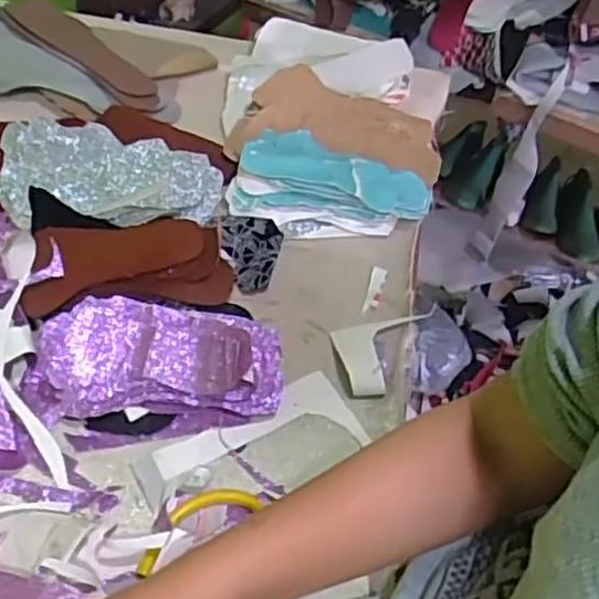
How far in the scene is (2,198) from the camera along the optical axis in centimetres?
71.9

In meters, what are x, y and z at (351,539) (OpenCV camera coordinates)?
(0.028, 0.130, 0.407)

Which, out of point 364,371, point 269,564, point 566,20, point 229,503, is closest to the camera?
point 269,564

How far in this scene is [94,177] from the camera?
0.73 meters

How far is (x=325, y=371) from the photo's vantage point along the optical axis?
663mm

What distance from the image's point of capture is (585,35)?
1.13 meters

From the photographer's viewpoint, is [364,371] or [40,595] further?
[364,371]

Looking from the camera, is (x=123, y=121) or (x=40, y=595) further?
(x=123, y=121)

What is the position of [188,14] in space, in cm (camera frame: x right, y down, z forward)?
(-28.4, -72.8, 185.4)

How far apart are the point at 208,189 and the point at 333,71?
229mm

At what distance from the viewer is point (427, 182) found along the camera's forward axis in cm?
78.8

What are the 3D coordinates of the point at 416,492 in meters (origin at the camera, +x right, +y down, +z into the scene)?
(0.064, 0.106, 0.415)

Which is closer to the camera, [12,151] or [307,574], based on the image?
[307,574]

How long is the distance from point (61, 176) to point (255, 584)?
1.575 ft

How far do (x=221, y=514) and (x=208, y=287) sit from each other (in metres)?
0.21

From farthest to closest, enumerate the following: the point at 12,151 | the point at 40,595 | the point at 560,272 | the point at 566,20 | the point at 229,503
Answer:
the point at 560,272, the point at 566,20, the point at 12,151, the point at 229,503, the point at 40,595

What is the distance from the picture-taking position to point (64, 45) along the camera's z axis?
85.9 centimetres

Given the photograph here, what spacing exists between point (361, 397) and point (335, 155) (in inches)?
11.11

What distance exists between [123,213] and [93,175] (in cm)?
5.3

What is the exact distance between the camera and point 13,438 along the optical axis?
0.60 meters

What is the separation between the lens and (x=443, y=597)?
0.46 m

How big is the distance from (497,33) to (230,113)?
531mm

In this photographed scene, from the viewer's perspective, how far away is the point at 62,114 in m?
0.83
